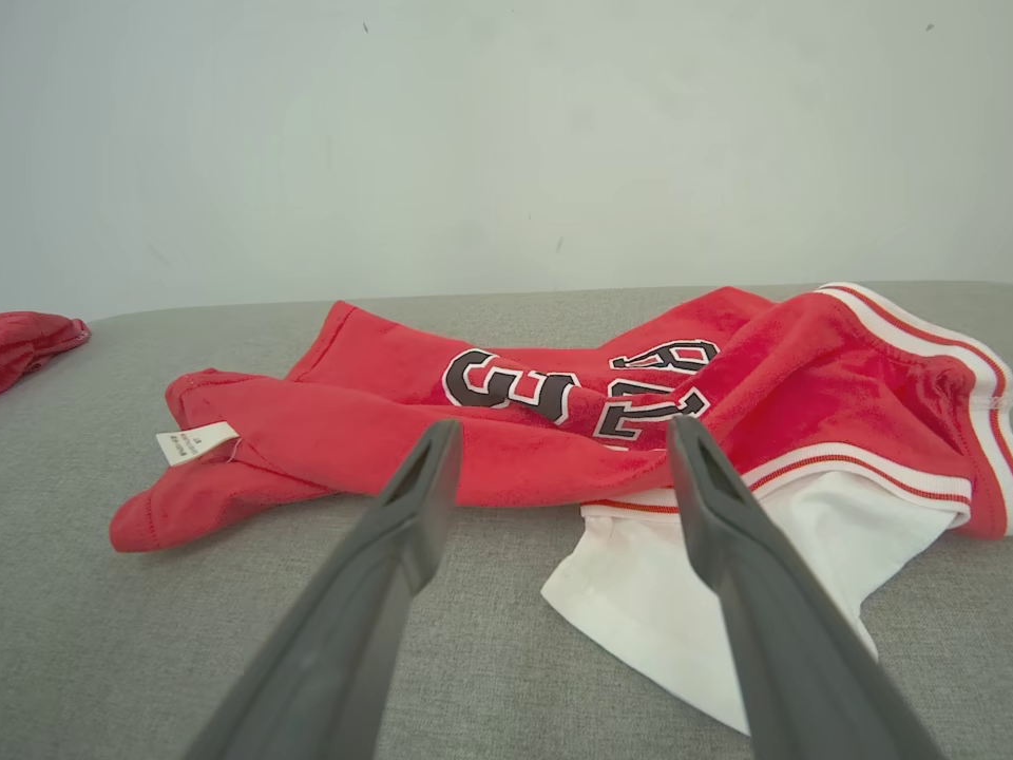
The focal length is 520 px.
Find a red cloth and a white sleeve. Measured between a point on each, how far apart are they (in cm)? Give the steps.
Red cloth: pixel (827, 383), depth ≈ 22.1 cm
White sleeve: pixel (626, 589), depth ≈ 20.5 cm
Gap across the image ≈ 12.1 cm
Depth gap = 22.1 − 20.5 = 1.6 cm
Straight-line distance = √(gap across the image² + depth gap²) = √(12.1² + 1.6²) = 12.2 cm
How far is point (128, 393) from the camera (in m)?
0.376
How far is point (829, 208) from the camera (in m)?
0.574
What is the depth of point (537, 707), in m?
0.185
